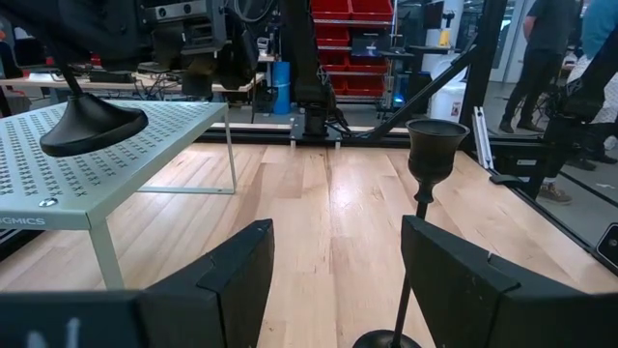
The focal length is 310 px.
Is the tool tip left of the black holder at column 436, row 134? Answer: yes
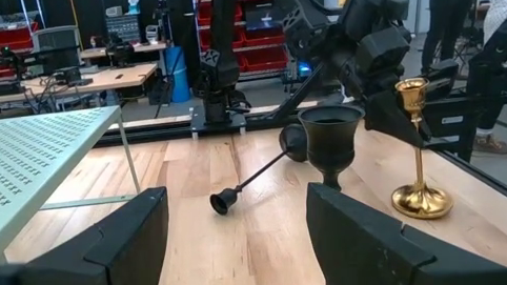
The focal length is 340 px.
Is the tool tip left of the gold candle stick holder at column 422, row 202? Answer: yes
